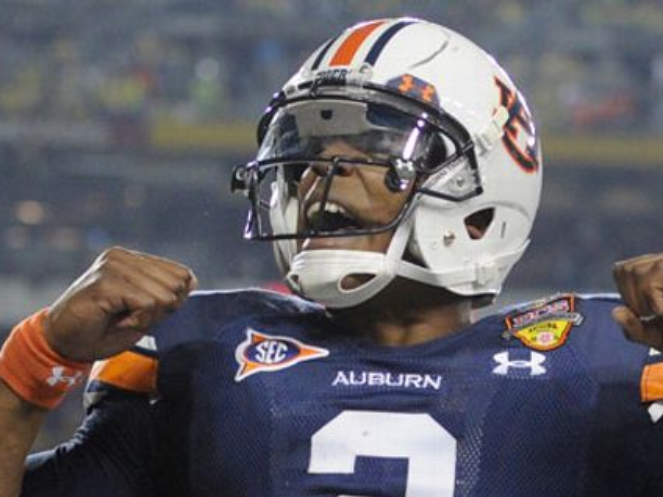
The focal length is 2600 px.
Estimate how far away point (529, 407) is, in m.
2.580
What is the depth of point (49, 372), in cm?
251.5
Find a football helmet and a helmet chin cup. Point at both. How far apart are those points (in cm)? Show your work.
Football helmet: at (418, 155), depth ≈ 266.4 cm
Helmet chin cup: at (344, 266), depth ≈ 259.0 cm
Offset in the image plane ≈ 13.6 cm
Depth offset = 266.4 − 259.0 = 7.4 cm
Total distance = √(offset in the image plane² + depth offset²) = √(13.6² + 7.4²) = 15.5 cm
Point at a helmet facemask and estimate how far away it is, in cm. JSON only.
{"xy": [343, 155], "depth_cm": 265.2}
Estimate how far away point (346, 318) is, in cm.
270.5
